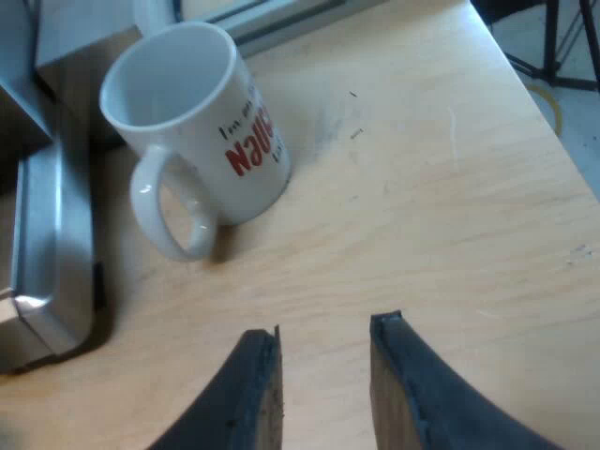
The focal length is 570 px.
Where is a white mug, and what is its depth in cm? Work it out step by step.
Position in the image: (180, 97)
Edge pixels: (142, 41), (231, 224)
Apparent size = sqrt((231 - 142)^2 + (224 - 41)^2) = 203 px
Real size: about 12.0 cm
Distance from the camera = focal length * real size / apparent size = 570 * 12.0 / 203 = 33.7 cm
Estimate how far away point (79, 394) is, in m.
0.336
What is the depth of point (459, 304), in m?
0.297
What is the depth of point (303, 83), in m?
0.422
